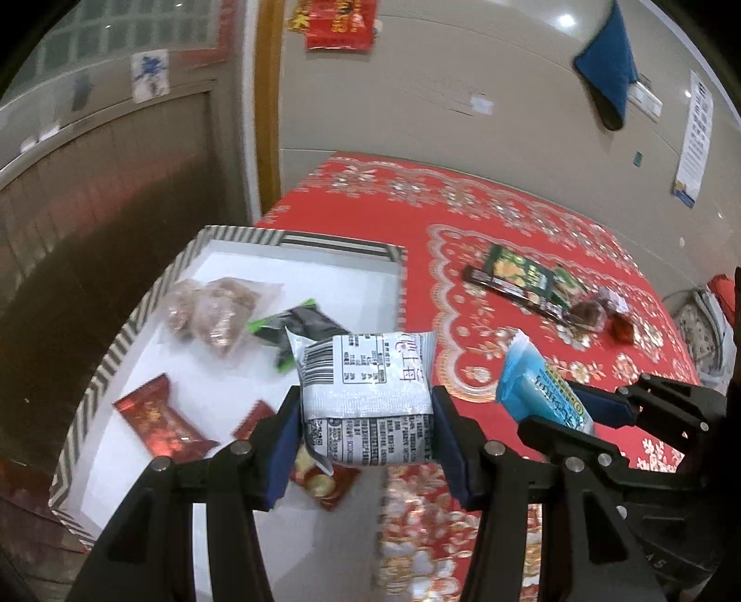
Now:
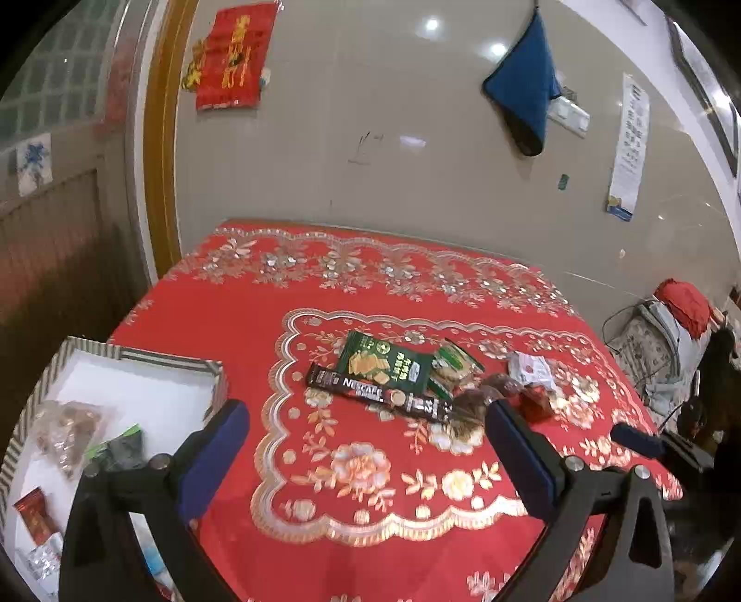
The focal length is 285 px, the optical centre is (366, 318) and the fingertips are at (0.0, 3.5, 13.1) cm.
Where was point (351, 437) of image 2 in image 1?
[505, 322]
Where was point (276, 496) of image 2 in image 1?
[457, 361]
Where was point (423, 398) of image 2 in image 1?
[551, 303]
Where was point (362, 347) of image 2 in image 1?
[503, 256]
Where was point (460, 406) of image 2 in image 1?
[575, 314]
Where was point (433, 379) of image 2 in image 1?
[554, 292]
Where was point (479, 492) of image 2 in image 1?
[593, 381]
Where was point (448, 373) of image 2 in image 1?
[565, 287]
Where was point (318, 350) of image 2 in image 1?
[464, 256]
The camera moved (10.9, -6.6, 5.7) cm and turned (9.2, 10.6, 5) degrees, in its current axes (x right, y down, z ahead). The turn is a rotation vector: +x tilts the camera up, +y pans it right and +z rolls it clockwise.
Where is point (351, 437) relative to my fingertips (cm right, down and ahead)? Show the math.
In image 1: (505, 322)
Lens distortion: too large to triangulate
Depth ≈ 23.8 cm
Right of the camera ≈ -1.3 cm
Down from the camera ≈ 10.6 cm
Offset = (right, down, depth) - fingertips = (-1.3, 10.6, 23.8) - (0.0, 3.5, 13.1) = (-1.3, 7.1, 10.7) cm
Between the fingers? no
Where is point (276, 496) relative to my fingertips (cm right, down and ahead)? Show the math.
In image 1: (457, 361)
Lens distortion: too large to triangulate
Depth ≈ 18.1 cm
Right of the camera ≈ -7.0 cm
Down from the camera ≈ 13.7 cm
Offset = (right, down, depth) - fingertips = (-7.0, 13.7, 18.1) - (0.0, 3.5, 13.1) = (-7.0, 10.2, 5.0) cm
Between the fingers? no
